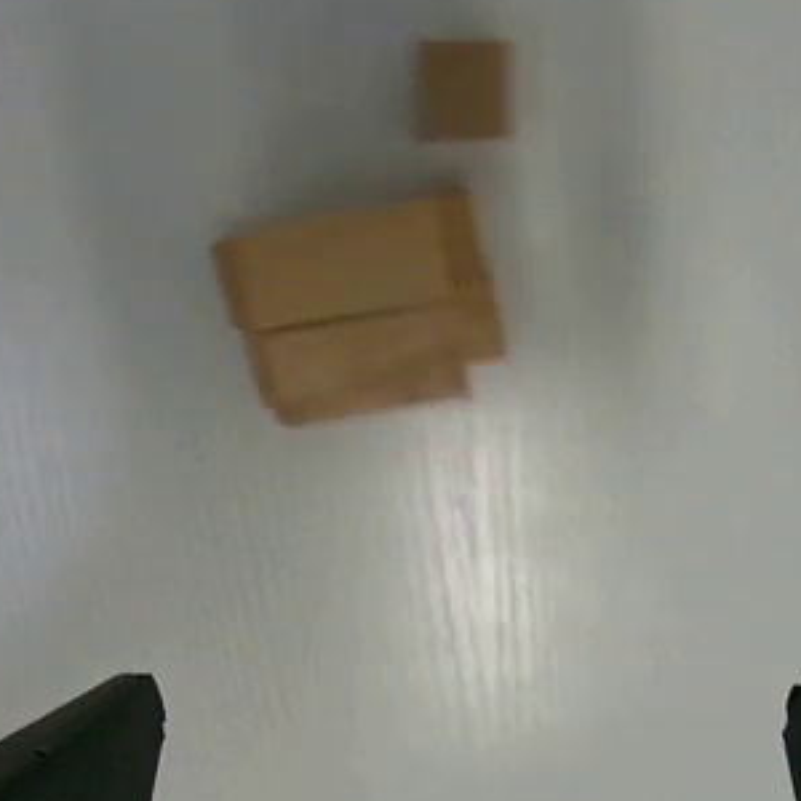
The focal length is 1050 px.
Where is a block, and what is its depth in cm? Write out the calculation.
Position in the image: (457, 81)
Edge pixels: (464, 41), (464, 140)
Span in pixels = 140 - 41 = 99 px
Real span ~ 2.5 cm
Depth = focal length * real span / span in pixels = 1050 * 2.5 / 99 = 26.5 cm
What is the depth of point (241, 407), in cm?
32.3
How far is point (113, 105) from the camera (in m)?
0.293
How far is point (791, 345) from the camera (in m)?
0.328
